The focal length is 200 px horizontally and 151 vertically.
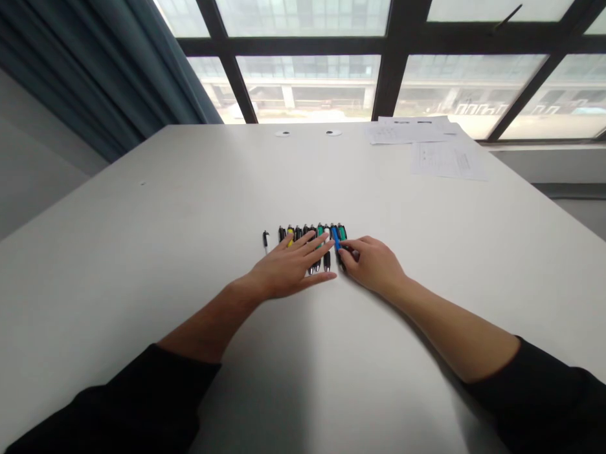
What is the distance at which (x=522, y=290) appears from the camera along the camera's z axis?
11.29 inches

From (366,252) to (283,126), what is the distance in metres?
0.845

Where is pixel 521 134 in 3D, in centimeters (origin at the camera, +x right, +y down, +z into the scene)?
(166.1, -94.1, 130.3)

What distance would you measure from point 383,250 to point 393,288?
73mm

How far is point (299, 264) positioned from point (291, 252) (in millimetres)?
34

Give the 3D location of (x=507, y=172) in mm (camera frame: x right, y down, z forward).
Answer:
(590, -209, 500)

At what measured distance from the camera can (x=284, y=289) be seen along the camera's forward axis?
0.311 m

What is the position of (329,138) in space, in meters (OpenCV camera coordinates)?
(0.105, -0.459, 0.782)

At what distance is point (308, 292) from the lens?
328 mm

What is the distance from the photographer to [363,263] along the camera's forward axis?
0.298 metres

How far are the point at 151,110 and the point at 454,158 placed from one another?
4.683 ft

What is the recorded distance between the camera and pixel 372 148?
2.269ft

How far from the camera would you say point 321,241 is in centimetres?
38.6

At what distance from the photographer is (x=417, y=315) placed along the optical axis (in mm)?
245

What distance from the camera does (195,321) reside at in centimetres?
27.4

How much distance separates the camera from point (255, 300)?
0.297 metres

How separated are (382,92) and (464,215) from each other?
1161mm
